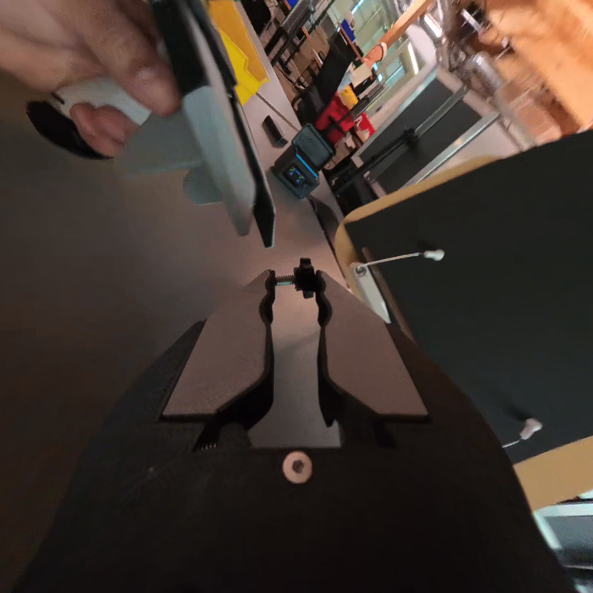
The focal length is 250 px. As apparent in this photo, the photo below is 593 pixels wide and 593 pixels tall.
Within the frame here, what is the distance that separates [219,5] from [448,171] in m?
0.391

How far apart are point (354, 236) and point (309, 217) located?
0.696ft

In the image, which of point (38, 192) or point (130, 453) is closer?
point (130, 453)

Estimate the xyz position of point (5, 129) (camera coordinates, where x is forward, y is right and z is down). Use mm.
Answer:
(158, -185, -106)

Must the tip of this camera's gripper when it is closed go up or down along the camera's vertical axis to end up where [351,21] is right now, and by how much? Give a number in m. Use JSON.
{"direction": "up", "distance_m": 4.909}

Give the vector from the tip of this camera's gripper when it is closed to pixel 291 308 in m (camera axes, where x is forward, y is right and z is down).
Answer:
(0.153, -0.006, 0.028)

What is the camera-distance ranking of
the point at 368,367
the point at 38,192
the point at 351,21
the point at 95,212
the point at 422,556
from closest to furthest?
the point at 422,556 < the point at 368,367 < the point at 38,192 < the point at 95,212 < the point at 351,21

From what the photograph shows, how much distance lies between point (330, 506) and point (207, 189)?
0.618 ft

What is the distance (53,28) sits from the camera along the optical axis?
12.1cm

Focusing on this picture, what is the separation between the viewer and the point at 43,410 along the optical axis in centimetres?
11.7

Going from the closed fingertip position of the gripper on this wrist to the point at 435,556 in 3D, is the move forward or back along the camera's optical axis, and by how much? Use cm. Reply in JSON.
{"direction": "back", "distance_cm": 11.3}

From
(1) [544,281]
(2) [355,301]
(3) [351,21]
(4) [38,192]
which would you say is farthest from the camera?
(3) [351,21]

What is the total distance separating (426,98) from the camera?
26.87 inches

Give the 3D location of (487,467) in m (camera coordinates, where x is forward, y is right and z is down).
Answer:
(0.054, 0.041, 0.037)

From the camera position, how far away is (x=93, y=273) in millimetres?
159

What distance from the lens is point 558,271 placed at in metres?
0.262

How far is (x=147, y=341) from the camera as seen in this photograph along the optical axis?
0.165 m

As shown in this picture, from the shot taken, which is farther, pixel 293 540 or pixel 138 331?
pixel 138 331

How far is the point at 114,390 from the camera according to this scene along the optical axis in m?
0.141

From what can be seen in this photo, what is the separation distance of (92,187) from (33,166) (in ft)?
0.100

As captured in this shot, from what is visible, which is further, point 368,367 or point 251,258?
point 251,258

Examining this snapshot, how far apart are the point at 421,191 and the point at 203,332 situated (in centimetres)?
30.7

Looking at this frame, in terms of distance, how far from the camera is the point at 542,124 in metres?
3.896

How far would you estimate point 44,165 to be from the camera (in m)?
0.166

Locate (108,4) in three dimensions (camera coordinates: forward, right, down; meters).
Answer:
(0.114, -0.086, -0.134)

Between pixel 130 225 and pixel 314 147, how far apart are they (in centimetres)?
38.4

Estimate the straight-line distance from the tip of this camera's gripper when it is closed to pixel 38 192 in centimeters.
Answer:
17.0
